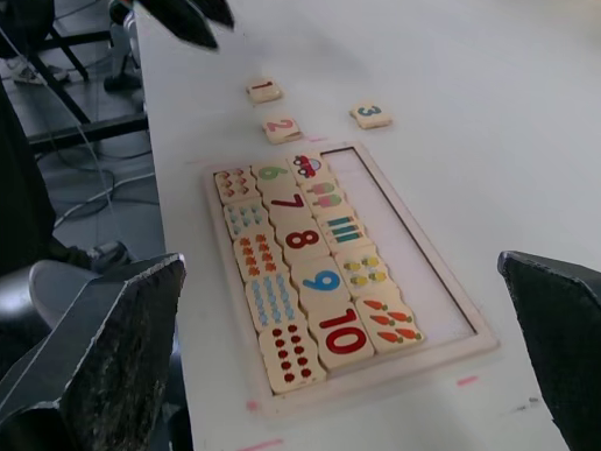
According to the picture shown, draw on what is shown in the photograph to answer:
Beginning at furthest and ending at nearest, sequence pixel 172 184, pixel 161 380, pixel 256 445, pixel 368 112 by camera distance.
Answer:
pixel 368 112 → pixel 172 184 → pixel 256 445 → pixel 161 380

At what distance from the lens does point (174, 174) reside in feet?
1.156

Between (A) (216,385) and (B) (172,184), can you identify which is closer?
(A) (216,385)

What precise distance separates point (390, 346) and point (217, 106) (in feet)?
0.934

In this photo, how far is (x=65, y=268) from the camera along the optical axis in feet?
1.456

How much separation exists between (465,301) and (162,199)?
0.218 m

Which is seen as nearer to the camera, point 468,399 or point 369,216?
point 468,399

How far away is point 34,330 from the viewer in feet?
1.269

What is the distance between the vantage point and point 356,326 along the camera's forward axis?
243 millimetres

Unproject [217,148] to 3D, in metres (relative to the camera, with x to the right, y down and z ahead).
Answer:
(-0.069, -0.063, 0.374)

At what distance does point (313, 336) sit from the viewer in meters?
0.241

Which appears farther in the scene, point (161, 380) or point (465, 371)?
point (465, 371)

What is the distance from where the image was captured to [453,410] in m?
0.212

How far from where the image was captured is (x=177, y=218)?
31.6cm

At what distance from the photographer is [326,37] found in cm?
52.3

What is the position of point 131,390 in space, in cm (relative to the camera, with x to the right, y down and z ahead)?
(-2.7, 2.6, 7.0)

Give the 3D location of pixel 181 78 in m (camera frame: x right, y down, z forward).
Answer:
(-0.123, -0.150, 0.466)

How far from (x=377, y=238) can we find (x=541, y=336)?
0.207 metres

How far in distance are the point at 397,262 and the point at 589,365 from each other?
20.7cm

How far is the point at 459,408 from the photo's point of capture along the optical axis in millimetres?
212

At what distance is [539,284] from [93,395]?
7.9 centimetres

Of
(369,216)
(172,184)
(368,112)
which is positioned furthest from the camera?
(368,112)

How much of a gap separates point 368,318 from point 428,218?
3.70 inches
